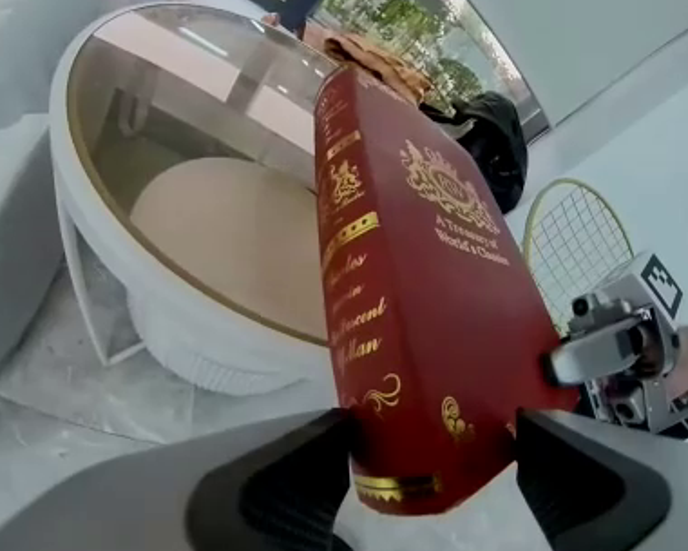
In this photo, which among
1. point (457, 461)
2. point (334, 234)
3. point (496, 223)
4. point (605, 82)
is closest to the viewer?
point (457, 461)

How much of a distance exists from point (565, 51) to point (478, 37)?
32.7 centimetres

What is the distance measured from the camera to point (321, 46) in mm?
574

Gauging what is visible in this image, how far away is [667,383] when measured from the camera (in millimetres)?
116

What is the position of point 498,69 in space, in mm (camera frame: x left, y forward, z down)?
(-537, 795, -819)

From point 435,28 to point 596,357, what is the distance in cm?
112.0

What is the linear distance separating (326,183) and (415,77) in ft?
2.48

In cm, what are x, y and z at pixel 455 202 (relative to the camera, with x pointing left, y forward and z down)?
(-5.5, 13.0, -3.9)

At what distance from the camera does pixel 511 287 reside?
120mm

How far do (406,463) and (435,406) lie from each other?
2.0 cm

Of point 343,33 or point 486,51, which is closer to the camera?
point 343,33

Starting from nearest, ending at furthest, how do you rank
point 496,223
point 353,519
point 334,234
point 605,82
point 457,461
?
point 457,461, point 334,234, point 496,223, point 353,519, point 605,82

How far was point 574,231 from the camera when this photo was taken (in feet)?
2.46

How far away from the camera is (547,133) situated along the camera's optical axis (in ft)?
2.56

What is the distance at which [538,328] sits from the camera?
11.7 centimetres

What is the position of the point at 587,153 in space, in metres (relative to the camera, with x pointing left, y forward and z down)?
(-0.776, 0.626, -0.432)

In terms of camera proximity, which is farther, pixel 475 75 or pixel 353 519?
pixel 475 75

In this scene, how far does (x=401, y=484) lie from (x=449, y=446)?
0.02m

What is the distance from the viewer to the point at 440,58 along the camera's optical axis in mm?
817

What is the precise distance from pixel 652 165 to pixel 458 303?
48.99 inches

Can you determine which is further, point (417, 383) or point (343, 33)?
point (343, 33)

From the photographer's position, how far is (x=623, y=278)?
14.4 cm

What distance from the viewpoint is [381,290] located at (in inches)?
3.76
